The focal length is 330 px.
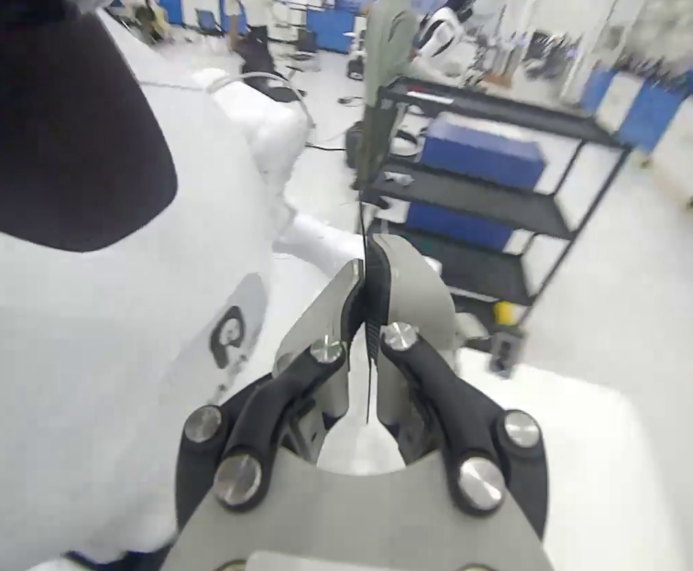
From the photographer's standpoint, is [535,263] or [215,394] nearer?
[215,394]

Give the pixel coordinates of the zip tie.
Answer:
[369,393]

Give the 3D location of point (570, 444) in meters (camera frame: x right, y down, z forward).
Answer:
(0.458, 0.322, 0.659)

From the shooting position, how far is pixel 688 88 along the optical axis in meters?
3.491

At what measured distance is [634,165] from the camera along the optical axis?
157.40 inches

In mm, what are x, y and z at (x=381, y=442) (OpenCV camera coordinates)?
(74, 293, 635)

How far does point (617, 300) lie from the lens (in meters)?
2.109

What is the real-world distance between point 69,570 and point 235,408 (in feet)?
3.157

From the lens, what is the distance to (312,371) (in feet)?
0.269

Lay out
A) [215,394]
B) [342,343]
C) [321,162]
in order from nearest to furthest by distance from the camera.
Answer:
1. [342,343]
2. [215,394]
3. [321,162]

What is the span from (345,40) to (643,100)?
14.462 feet

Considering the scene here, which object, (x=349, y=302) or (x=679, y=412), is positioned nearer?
(x=349, y=302)

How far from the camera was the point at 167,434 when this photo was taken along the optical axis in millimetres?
173

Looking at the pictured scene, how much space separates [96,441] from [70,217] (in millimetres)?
87

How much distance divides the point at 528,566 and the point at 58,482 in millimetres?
154

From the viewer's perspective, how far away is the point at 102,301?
0.127 meters

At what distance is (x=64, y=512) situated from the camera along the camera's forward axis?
5.02 inches

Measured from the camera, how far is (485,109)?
3.488 ft
